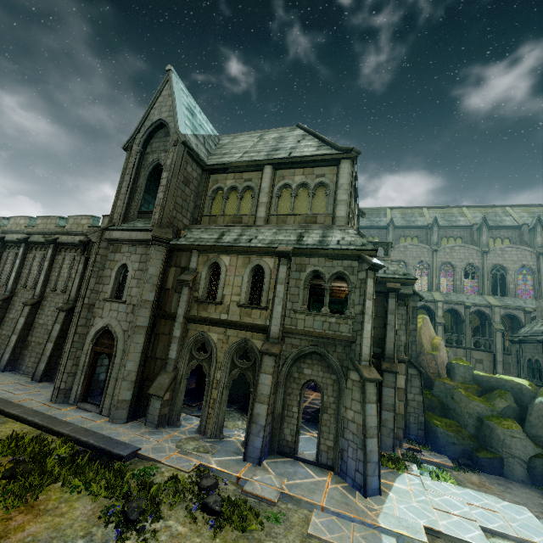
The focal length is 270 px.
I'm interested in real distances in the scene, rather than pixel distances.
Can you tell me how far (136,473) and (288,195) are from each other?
930 inches

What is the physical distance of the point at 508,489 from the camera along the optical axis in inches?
431

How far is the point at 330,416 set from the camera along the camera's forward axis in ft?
34.6

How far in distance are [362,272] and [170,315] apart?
9.21 m

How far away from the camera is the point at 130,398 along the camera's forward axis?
1210cm

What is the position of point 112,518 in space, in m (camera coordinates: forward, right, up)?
(6.84, -4.01, -6.23)

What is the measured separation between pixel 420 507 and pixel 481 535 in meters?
1.52

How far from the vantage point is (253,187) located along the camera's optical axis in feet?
51.0

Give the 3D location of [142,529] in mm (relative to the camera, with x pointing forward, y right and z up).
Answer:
(6520, -3087, -6204)

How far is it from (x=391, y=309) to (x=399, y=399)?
15.0 feet

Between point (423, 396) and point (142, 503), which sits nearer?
point (142, 503)

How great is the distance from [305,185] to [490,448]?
15.6 meters

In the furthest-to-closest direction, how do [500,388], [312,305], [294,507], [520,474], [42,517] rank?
1. [312,305]
2. [500,388]
3. [520,474]
4. [294,507]
5. [42,517]

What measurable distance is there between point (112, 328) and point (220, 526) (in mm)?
9832

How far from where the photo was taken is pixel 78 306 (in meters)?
13.9

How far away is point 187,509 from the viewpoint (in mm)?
7387

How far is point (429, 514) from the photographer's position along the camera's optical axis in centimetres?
823

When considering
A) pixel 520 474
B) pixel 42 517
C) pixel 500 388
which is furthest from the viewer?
pixel 500 388

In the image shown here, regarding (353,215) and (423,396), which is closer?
(423,396)

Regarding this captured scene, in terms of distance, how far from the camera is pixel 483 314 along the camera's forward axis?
3419cm

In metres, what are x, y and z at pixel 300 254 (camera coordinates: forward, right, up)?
(12.09, 1.30, 0.74)

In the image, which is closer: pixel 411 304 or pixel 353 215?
pixel 411 304

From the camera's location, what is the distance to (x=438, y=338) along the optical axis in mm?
19469
